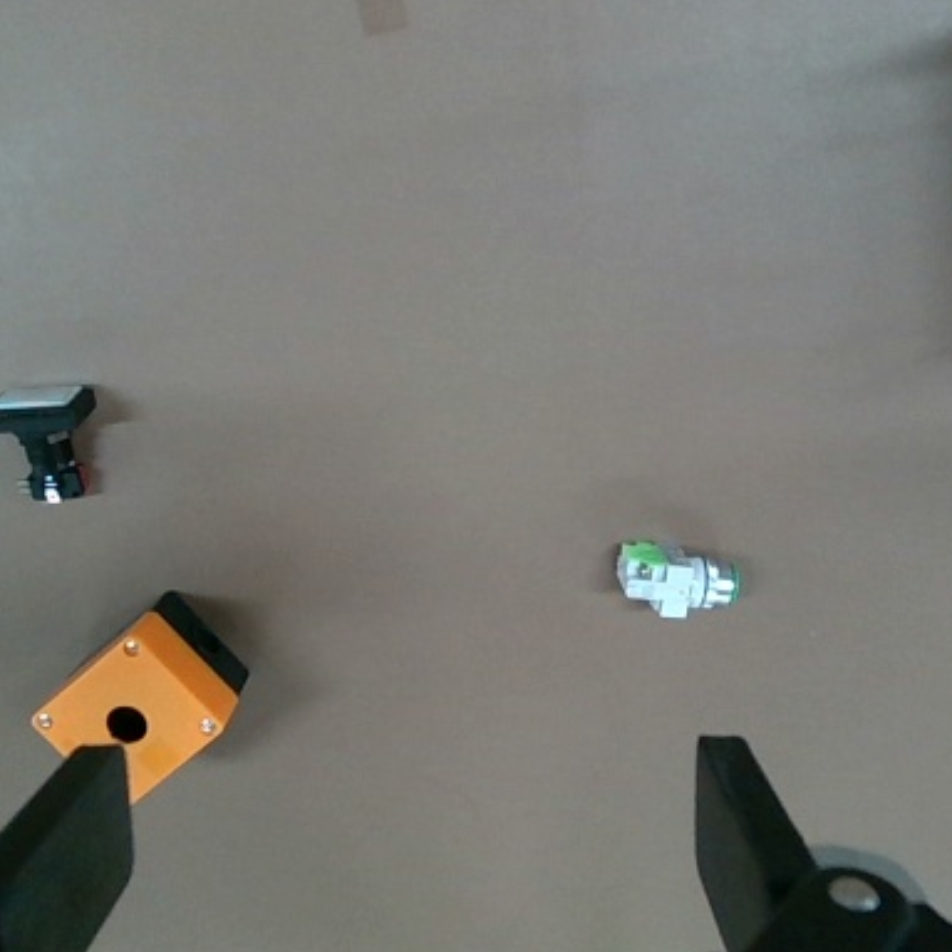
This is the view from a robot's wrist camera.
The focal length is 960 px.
Sideways adjustment for the orange box seen at (137, 702) (centimetres)? Reply in plain English.
From here, 16.8 centimetres left.
Locate the green-tipped white switch with one point.
(673, 578)
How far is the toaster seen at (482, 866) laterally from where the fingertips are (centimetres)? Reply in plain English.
I'd need a view that shows the toaster, and this one doesn't.
